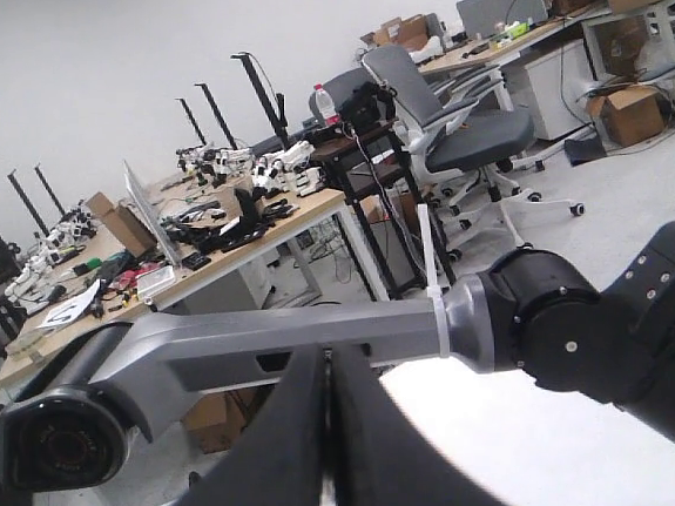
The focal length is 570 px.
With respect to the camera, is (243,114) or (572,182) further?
(243,114)

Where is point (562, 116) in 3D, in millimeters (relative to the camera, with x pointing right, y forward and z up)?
(1402, 3613, 850)

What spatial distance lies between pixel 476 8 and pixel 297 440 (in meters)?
4.177

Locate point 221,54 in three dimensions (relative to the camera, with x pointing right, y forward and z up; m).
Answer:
(-0.914, 4.468, 1.561)

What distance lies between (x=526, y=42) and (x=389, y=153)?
5.075 ft

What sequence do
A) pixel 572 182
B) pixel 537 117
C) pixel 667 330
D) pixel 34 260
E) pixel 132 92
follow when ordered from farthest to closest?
pixel 132 92 > pixel 537 117 > pixel 572 182 > pixel 34 260 > pixel 667 330

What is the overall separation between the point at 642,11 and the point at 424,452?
3597 millimetres

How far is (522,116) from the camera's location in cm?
273.3

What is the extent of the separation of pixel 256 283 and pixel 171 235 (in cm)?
98.7

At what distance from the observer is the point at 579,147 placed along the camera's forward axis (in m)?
3.428

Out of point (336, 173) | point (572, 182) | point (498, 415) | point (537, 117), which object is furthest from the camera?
point (537, 117)

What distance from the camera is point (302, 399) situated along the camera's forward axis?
0.095 metres

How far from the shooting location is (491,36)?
376.8 cm

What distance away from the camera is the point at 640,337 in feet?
1.163

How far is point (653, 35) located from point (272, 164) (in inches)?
97.41

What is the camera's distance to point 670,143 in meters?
2.999

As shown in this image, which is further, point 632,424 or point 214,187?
point 214,187

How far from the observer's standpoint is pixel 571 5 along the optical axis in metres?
3.422

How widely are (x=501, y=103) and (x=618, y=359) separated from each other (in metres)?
3.399

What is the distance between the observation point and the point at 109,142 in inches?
173.37

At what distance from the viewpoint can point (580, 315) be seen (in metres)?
0.359

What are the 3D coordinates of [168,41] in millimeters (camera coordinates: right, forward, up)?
(-1291, 4333, 1614)
